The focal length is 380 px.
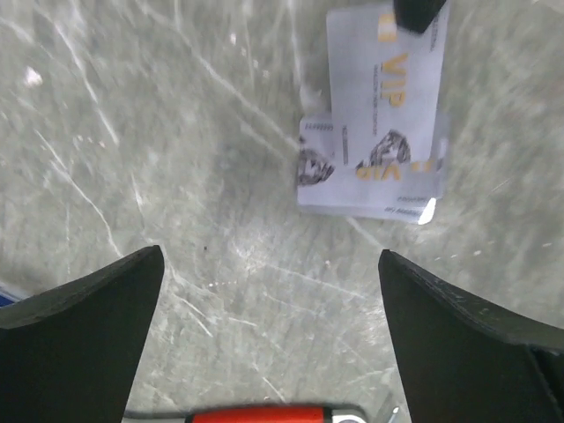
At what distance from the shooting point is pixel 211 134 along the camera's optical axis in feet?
0.818

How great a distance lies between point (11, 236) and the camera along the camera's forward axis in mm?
274

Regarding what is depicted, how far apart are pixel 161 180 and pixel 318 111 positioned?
11.4cm

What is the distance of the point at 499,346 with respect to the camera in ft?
0.218

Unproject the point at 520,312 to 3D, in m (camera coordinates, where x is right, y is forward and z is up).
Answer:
(0.163, 0.255, -0.069)

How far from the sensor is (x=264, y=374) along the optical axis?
27.9cm

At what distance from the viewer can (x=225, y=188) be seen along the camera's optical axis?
0.255m

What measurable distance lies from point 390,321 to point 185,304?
0.179 meters

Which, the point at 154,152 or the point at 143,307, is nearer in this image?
the point at 143,307

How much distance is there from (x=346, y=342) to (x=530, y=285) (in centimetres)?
13.0

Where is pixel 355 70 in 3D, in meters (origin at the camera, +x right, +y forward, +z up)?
(0.044, 0.229, 0.085)

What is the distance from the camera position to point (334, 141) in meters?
0.235

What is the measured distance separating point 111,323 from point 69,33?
0.719 feet

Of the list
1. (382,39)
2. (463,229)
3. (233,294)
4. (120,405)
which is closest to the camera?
(120,405)

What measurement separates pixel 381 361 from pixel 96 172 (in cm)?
23.9

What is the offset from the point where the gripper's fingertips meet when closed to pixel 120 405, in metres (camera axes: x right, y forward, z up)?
(-0.044, -0.035, -0.040)

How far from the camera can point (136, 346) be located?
125 millimetres

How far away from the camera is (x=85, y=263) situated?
274 millimetres

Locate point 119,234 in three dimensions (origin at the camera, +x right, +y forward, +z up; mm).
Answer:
(-114, 268, -16)

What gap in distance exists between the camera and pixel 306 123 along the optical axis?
23.4 centimetres

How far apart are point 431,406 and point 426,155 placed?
0.167 metres

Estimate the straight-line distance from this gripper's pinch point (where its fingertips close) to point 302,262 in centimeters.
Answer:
11.4

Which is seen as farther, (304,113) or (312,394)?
(312,394)

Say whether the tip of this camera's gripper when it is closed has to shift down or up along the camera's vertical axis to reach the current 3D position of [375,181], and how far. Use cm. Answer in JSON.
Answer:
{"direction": "up", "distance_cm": 3.7}

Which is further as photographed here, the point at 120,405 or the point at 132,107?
the point at 132,107

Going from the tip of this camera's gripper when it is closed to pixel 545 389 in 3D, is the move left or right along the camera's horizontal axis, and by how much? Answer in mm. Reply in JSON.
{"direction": "right", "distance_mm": 44}

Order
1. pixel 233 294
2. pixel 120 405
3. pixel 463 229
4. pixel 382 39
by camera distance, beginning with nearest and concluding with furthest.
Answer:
pixel 120 405
pixel 382 39
pixel 463 229
pixel 233 294
